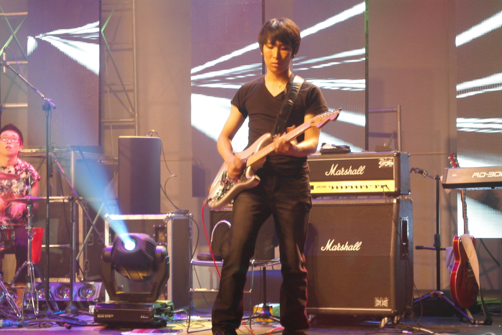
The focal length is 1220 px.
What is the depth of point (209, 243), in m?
5.83
